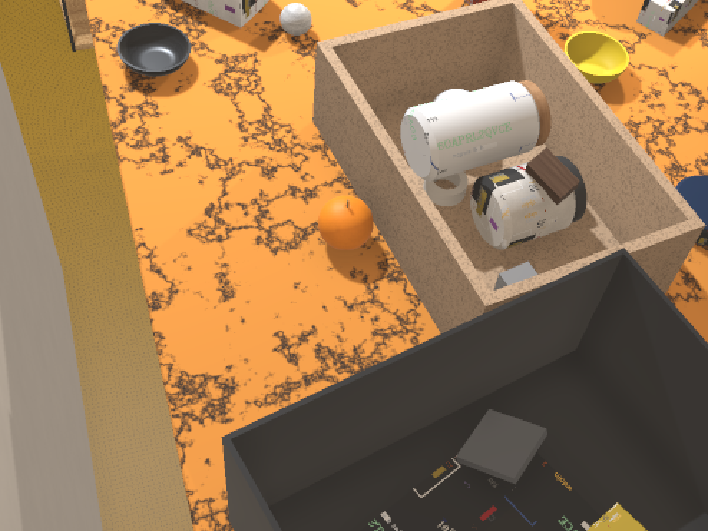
What is the range offset of the bowl at 596,56 behind the surface at 500,153? 0.218 meters
The ball at 295,19 is how far from the camera? 1.228 meters
The surface at 439,292 or the surface at 354,78, farther from camera? The surface at 354,78
Tell me: the surface at 326,470 or the jar at 475,129, which is nearer the camera? The surface at 326,470
Which is at less depth: the surface at 690,33 or the surface at 149,458? The surface at 690,33
How far is it from the bowl at 596,56 over to the ball at 295,19? 0.398 meters
From the jar at 475,129, how far is the surface at 149,458? 1.151 meters
